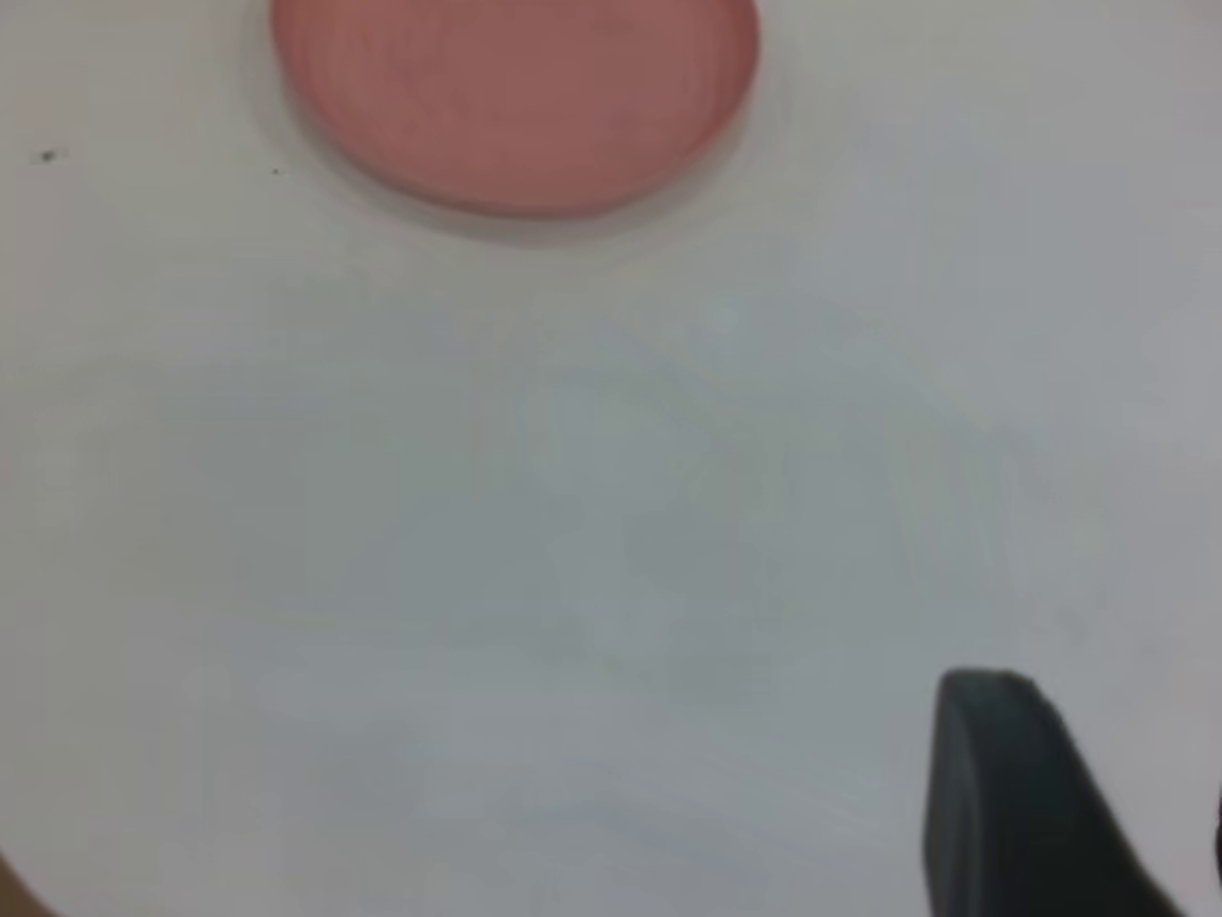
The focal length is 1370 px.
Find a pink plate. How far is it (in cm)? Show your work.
Pixel: (516, 46)
Endpoints: (274, 46), (760, 46)
Size in pixels = 760 − 274 = 486 px
True size ≈ 20.4 cm
Depth = focal length × true size ÷ size in pixels = 1370 × 20.4 ÷ 486 = 57.5 cm
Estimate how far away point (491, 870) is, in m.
0.416
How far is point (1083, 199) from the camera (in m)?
0.576
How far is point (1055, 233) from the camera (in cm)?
56.6
